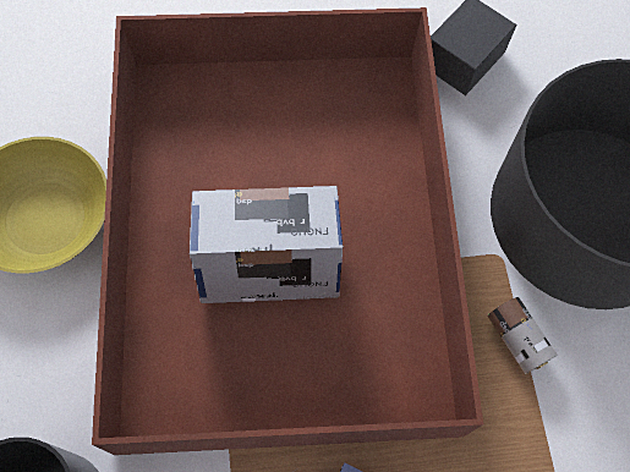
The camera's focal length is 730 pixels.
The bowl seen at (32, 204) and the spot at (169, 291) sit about 0.16 m from each other.
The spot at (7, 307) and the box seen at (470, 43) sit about 0.51 m from each other.
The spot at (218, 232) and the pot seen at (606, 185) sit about 0.39 m from each other.
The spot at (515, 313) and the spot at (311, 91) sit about 0.31 m from each other.
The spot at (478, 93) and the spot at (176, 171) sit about 0.32 m from each other.
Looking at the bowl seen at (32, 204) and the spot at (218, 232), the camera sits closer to the spot at (218, 232).
